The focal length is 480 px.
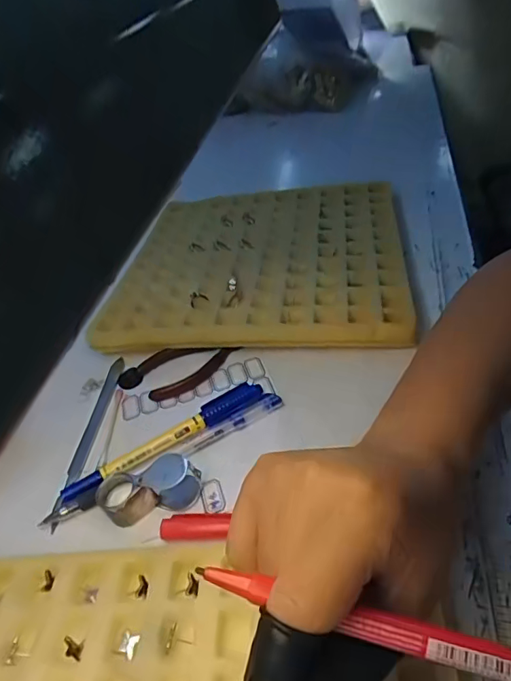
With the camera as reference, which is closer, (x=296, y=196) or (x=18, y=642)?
(x=18, y=642)

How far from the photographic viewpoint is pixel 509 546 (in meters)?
0.240

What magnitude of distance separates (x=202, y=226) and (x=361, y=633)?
0.441 meters

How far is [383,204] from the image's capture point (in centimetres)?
50.6

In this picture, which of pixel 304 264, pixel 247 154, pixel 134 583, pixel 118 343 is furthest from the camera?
pixel 247 154

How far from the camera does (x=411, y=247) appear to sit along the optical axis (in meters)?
0.453

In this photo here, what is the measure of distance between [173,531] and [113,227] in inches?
16.69

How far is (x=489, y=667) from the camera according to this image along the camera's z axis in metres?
0.139

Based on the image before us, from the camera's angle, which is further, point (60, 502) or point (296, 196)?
point (296, 196)

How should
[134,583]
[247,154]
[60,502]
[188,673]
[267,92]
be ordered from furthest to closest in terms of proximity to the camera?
[247,154]
[267,92]
[60,502]
[134,583]
[188,673]

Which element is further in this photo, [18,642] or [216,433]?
[216,433]

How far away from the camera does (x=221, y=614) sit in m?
0.223

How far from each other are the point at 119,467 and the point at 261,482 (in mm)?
144

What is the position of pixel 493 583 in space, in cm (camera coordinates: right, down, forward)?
(11.3, 11.5, 22.9)

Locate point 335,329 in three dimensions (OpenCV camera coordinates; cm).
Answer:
(5.8, -0.8, 35.3)

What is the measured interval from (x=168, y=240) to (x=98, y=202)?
0.124 metres

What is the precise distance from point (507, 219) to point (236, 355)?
1.192 metres

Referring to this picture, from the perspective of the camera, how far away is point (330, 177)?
3.517 feet

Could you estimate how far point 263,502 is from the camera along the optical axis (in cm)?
18.8

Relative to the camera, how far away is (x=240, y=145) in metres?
0.904

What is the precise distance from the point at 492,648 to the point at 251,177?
3.190 ft

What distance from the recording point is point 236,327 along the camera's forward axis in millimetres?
366

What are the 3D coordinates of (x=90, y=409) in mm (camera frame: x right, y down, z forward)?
(-125, 52, 365)
